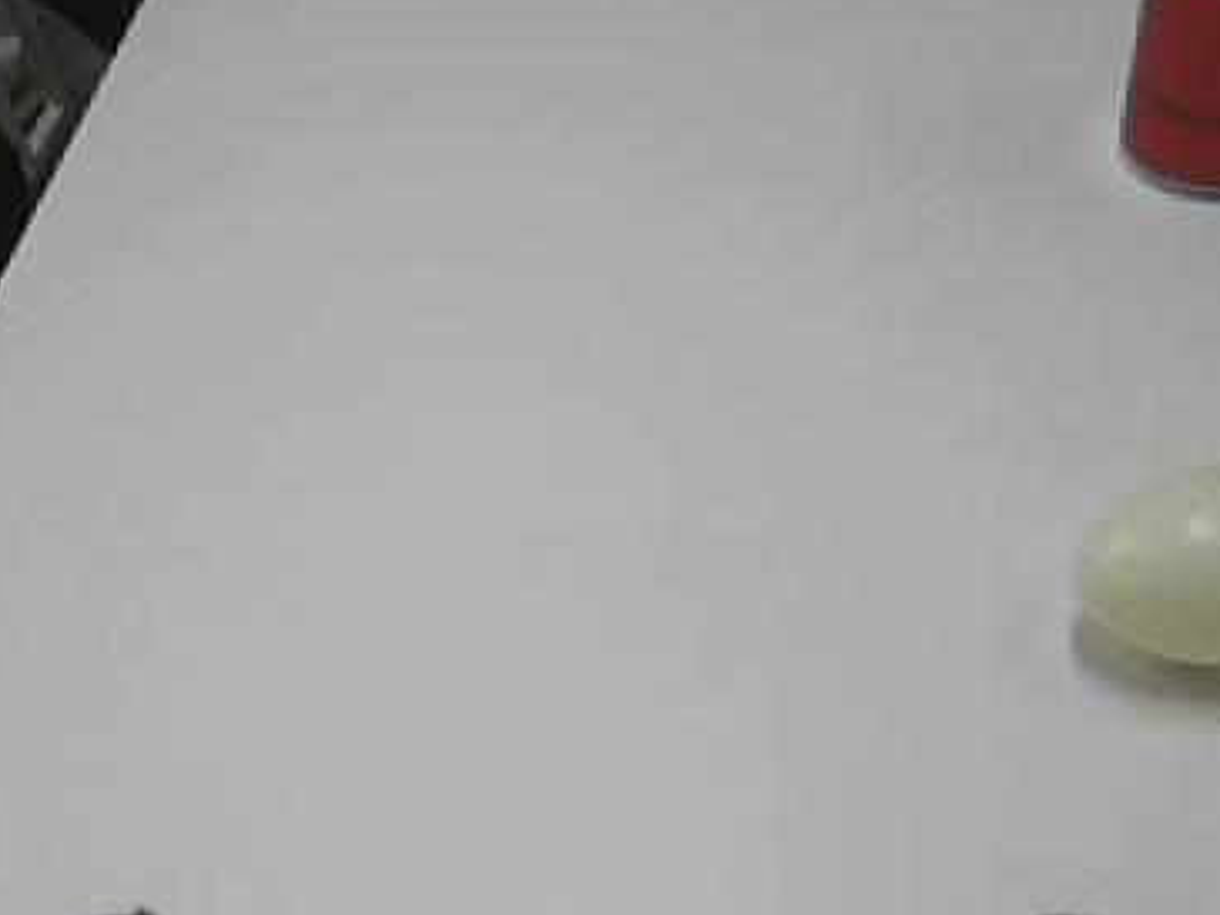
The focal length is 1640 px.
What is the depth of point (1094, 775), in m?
0.367
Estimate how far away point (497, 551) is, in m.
0.424
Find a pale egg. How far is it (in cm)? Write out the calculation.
Position in the image: (1208, 564)
Endpoints: (1211, 467), (1211, 668)
Apparent span = 668 − 467 = 201 px
True span ≈ 4.4 cm
Depth = focal length × true span ÷ apparent span = 1640 × 4.4 ÷ 201 = 35.9 cm
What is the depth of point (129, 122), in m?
0.568
